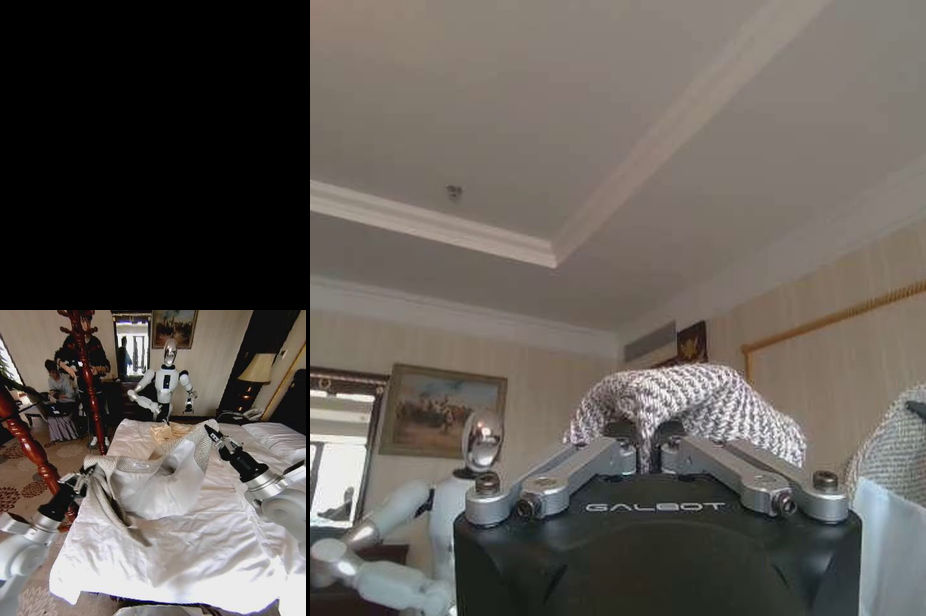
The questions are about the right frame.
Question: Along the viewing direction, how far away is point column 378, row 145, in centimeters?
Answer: 232.2

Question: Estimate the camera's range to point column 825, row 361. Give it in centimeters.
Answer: 248.4

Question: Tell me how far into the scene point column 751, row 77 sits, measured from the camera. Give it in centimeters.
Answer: 179.7

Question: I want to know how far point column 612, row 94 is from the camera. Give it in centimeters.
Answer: 202.7

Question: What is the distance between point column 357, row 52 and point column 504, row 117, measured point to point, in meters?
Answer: 0.579

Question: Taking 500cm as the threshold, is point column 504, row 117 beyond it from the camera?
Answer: No.

